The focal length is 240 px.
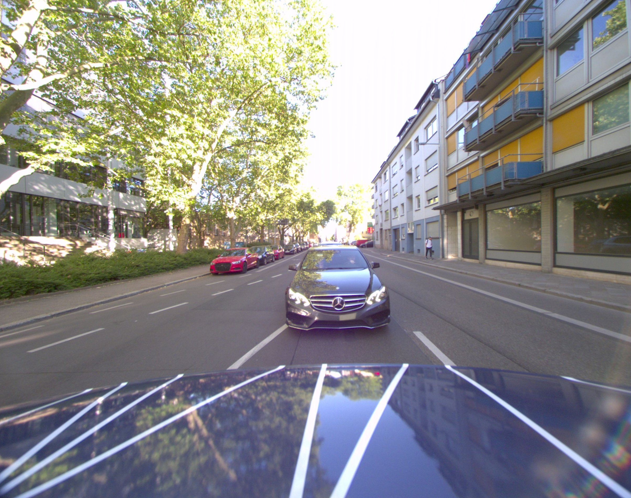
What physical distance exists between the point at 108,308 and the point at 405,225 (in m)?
25.6

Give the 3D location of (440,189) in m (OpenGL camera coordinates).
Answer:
(9.63, 4.56, -17.92)

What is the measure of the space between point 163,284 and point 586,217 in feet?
71.3

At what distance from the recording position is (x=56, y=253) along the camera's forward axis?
47.8ft

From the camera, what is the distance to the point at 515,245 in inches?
503

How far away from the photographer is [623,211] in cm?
1235

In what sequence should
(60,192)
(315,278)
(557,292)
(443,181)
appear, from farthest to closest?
(60,192), (443,181), (557,292), (315,278)

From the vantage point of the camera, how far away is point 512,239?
503 inches

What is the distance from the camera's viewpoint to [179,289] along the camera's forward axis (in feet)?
32.8

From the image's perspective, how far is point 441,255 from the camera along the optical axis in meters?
17.4

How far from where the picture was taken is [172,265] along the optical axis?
13759 mm

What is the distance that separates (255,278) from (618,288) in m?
13.1

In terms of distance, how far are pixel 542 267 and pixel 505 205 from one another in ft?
11.4

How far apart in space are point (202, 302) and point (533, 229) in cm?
1652

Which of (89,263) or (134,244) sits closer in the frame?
(89,263)

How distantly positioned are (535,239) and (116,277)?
67.4 ft

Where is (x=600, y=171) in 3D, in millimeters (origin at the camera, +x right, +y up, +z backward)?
(8785, 2378, -6954)

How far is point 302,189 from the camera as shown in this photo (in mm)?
32238

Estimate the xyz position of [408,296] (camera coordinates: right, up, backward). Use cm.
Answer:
(286, -143, -719)

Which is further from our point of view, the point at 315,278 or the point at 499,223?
the point at 499,223

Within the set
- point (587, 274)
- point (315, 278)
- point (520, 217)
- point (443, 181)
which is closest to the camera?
point (315, 278)

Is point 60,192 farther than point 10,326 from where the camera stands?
Yes

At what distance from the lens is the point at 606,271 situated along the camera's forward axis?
23.6 ft
